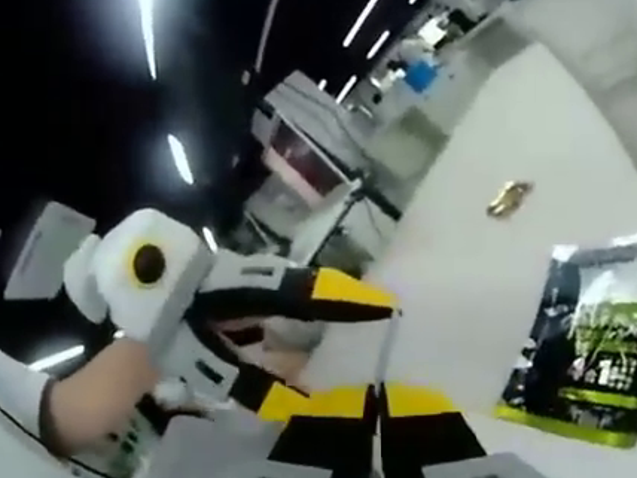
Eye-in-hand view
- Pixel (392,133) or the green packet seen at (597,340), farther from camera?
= pixel (392,133)
